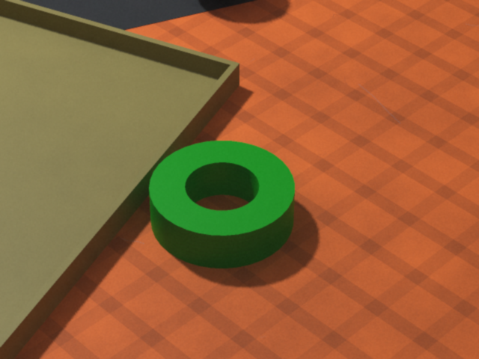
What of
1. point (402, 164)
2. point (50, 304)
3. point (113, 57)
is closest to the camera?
point (50, 304)

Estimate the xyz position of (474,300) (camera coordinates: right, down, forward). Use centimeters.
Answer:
(9.7, 5.0, 54.3)

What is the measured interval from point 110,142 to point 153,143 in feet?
0.07

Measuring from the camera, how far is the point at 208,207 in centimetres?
58.6

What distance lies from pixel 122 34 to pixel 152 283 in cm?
16.7

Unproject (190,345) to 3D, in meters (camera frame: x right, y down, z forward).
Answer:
(-0.019, 0.066, 0.523)

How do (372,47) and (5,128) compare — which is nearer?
(5,128)

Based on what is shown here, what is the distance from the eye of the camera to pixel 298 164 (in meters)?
0.61

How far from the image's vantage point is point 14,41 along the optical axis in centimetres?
67.9

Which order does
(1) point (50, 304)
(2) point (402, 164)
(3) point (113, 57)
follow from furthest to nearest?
(3) point (113, 57), (2) point (402, 164), (1) point (50, 304)

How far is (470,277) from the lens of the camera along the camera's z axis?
553 millimetres

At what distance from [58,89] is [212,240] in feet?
0.48

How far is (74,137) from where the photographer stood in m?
0.62

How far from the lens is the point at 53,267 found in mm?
552

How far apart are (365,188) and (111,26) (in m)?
0.17

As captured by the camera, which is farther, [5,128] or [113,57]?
[113,57]

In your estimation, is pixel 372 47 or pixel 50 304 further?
pixel 372 47

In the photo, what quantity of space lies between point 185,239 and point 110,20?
190mm

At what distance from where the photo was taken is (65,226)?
0.57 metres

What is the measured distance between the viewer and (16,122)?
62.7 centimetres

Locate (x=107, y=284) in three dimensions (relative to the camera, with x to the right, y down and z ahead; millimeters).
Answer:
(-55, 44, 549)

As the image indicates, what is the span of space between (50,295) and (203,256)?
0.07 metres

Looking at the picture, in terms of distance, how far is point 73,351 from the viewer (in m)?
0.52
